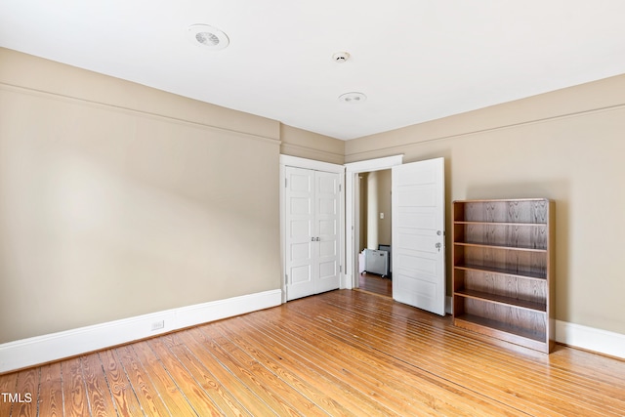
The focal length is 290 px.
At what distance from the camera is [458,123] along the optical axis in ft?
12.3

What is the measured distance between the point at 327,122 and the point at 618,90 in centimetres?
301

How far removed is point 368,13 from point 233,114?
89.2 inches

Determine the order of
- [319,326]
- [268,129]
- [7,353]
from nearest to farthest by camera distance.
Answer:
[7,353] < [319,326] < [268,129]

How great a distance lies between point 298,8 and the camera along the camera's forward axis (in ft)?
6.12

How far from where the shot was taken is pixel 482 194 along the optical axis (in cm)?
354

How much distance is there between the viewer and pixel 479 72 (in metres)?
2.68

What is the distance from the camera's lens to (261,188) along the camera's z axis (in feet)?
13.0

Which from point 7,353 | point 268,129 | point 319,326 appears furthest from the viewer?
point 268,129

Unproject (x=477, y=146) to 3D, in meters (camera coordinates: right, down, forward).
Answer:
(2.04, -0.76, 3.60)

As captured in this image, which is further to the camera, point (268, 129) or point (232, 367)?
point (268, 129)

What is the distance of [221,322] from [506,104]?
422 centimetres

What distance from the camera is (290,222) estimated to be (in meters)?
4.32

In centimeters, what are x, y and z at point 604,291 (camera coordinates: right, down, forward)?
(278, 79, 276)

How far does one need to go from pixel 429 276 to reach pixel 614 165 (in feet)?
7.11

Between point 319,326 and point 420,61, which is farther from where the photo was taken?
point 319,326

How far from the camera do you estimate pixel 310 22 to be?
79.0 inches

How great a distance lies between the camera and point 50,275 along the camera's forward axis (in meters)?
2.54

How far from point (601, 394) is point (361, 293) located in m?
2.97

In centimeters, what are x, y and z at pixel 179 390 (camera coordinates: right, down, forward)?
(-101, 137, 219)

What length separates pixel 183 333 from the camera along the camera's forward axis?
3182 millimetres

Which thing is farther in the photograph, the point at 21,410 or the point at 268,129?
the point at 268,129

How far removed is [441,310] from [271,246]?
238cm
